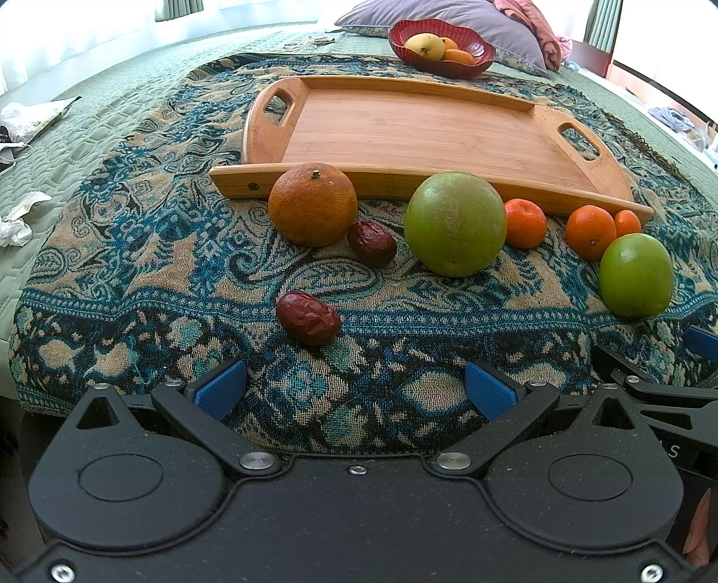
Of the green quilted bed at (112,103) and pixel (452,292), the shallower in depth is pixel (452,292).
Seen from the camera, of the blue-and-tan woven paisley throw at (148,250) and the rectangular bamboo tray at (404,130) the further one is the rectangular bamboo tray.
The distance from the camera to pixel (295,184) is 17.3 centimetres.
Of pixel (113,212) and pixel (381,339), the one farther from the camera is pixel (113,212).
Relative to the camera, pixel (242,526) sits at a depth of 4.1 centimetres.
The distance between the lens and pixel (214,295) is 16.6 centimetres.
